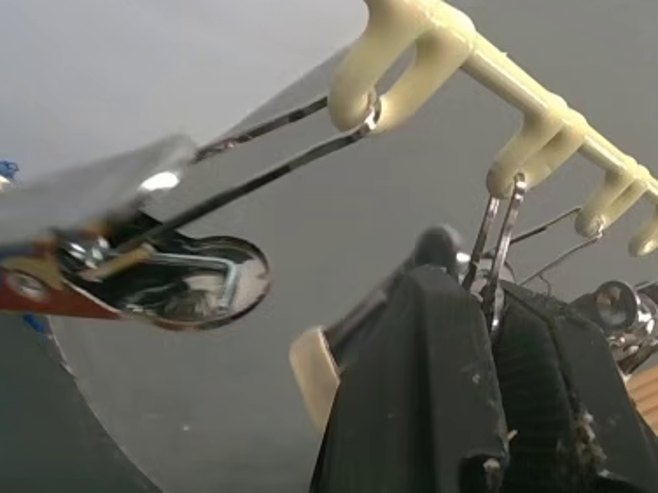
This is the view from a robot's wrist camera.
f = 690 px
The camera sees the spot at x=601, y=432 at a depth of 6.4 centimeters.
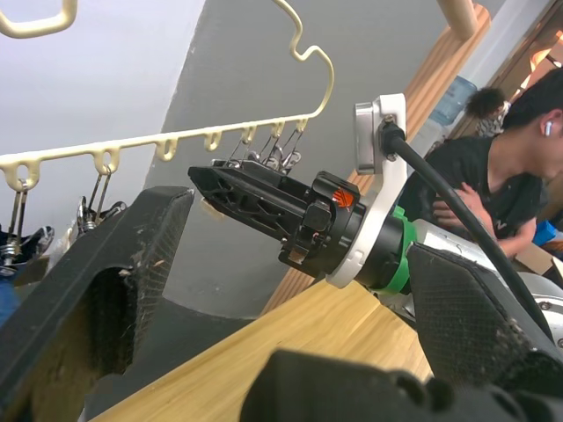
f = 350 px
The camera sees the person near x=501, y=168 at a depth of 93.9 centimeters.
